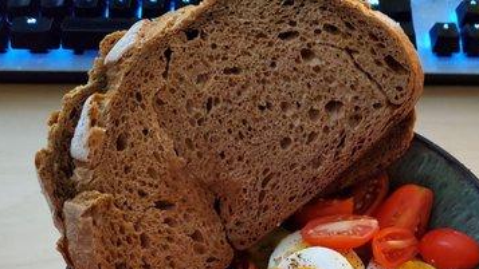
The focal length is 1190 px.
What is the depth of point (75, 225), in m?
0.54
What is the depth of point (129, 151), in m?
0.55
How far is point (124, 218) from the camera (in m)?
0.56
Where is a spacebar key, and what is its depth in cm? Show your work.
Pixel: (89, 31)
Endpoints: (62, 36), (136, 22)
Size in the image = sqrt((136 - 62)^2 + (36 - 22)^2) = 75 px
True size ≈ 4.3 cm
Depth = focal length * true size / size in the image = 1190 * 4.3 / 75 = 68.2 cm
